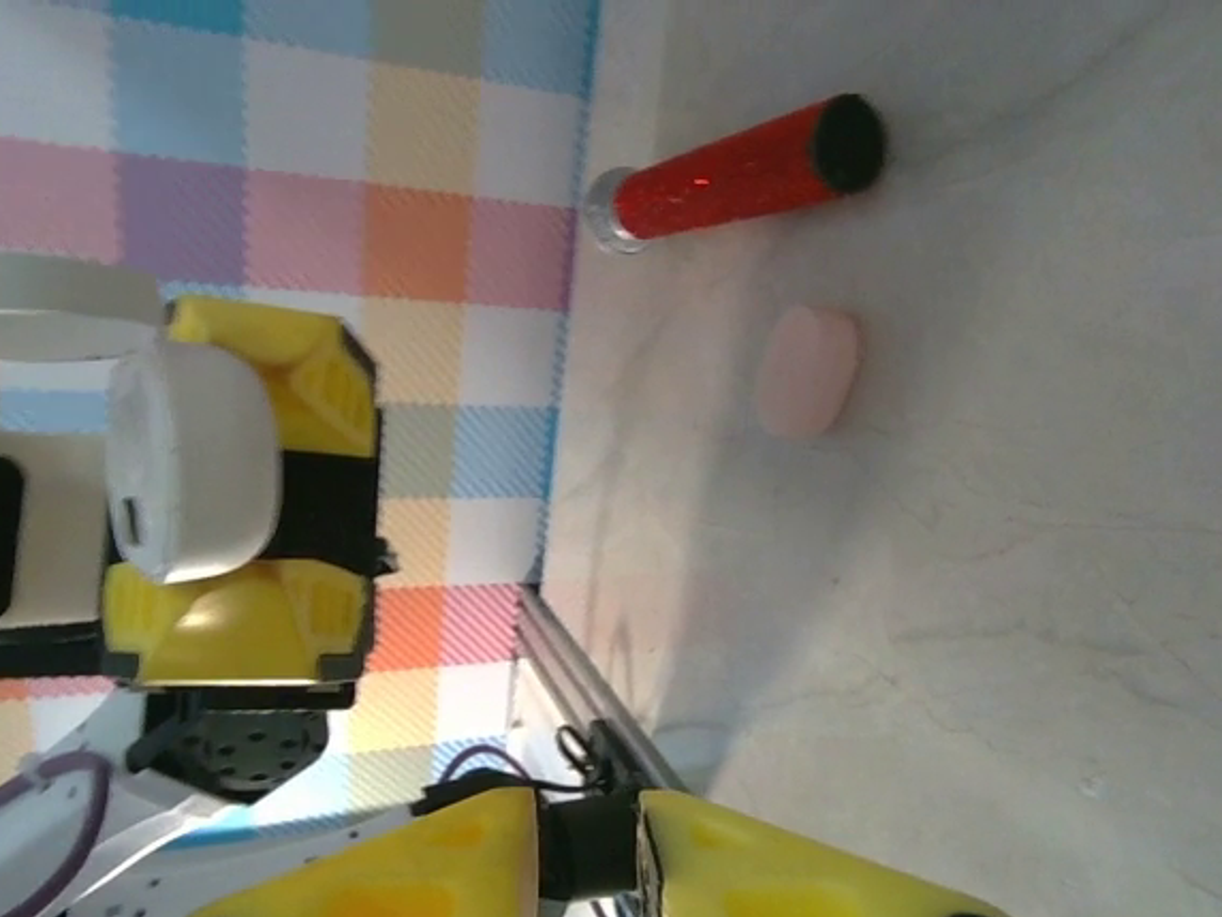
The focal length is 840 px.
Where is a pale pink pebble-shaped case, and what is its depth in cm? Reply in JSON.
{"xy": [808, 368], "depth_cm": 35.8}
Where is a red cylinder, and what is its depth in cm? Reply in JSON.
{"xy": [819, 154], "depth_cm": 33.2}
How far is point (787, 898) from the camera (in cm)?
7.0
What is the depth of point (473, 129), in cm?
67.3
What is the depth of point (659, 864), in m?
0.073
